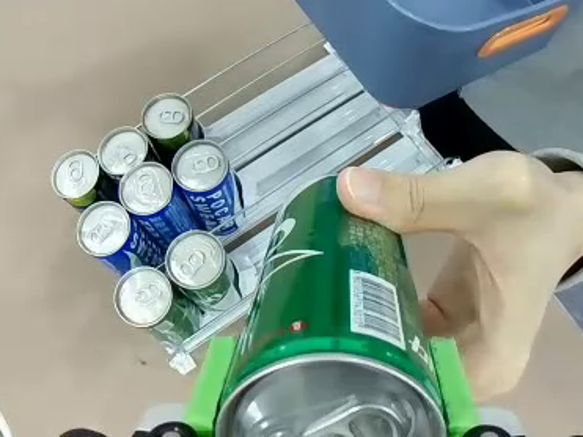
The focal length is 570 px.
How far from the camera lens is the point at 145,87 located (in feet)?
2.299

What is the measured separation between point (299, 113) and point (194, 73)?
0.499 ft

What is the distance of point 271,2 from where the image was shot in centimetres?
73.7

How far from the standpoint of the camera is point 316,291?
0.124m

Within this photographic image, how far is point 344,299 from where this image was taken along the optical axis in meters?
0.119

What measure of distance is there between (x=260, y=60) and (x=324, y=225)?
1.916ft

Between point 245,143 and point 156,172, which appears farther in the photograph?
point 245,143

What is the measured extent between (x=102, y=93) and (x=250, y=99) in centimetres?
19.8

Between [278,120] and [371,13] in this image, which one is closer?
[371,13]

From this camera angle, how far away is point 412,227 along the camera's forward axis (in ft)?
0.620

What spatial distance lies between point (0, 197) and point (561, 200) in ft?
2.181

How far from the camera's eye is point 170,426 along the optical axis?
107 millimetres

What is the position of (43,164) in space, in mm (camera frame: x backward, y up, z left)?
(-673, 68, 317)

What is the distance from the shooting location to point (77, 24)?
2.444 ft

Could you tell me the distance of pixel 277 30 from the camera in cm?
72.0

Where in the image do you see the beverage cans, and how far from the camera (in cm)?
(139,236), 51.4 cm

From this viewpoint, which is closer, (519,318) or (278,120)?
(519,318)

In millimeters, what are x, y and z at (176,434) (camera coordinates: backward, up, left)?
(-105, -43, 23)
